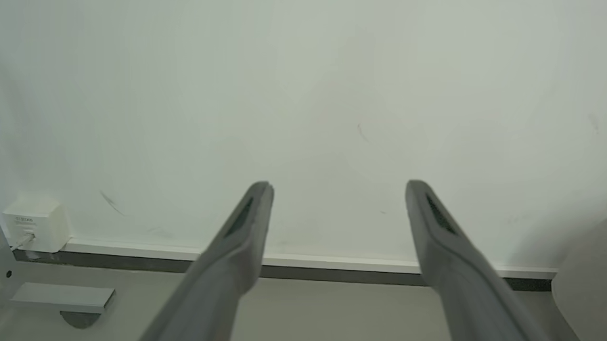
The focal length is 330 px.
How far does point <7, 318> lie from the point of view of this shot, in cm? -> 63.4
Distance of point <99, 316> relative to point <117, 130>, in cm? -> 35.1
Estimate the distance from the camera to point <99, 316>. (in cm) -> 63.7
How far off is point <162, 241> from whoever took this picture, in cm? -> 72.4
